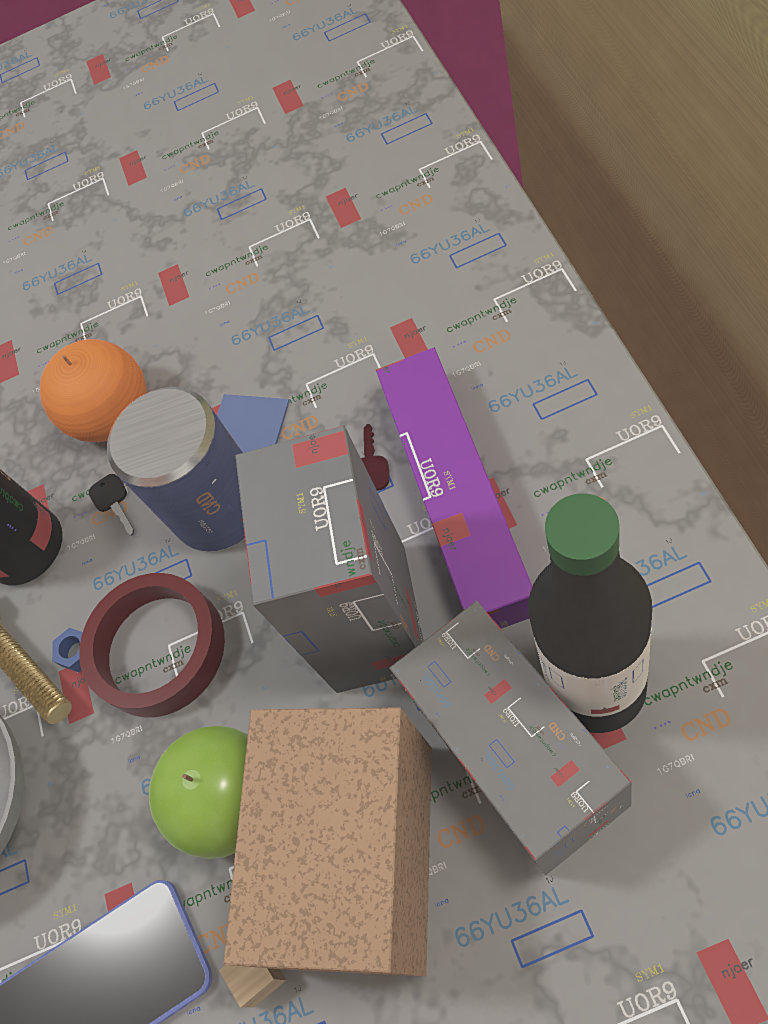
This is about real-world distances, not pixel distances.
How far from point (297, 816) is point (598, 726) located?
0.187m

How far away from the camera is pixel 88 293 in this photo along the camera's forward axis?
844mm

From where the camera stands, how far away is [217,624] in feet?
2.166

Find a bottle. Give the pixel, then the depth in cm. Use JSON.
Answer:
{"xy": [591, 616], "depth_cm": 44.1}

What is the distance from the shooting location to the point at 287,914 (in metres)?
0.485

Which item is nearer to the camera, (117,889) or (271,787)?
(271,787)

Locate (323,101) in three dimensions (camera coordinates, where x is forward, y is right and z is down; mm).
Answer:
(886, -55, -375)

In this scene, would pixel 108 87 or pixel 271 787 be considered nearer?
pixel 271 787

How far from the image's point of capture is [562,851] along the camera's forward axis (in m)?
0.528

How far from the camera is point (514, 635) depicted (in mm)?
624

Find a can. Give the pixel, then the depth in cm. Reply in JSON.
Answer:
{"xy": [180, 466], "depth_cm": 60.5}

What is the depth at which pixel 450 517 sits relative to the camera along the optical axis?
630mm

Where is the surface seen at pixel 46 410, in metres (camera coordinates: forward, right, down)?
(0.726, -0.253, -0.076)

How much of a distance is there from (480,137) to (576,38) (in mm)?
299

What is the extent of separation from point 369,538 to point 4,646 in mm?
319

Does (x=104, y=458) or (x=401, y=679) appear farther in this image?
(x=104, y=458)

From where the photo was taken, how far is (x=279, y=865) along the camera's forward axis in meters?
0.496

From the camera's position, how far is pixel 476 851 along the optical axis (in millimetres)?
571

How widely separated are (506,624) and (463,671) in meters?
0.087
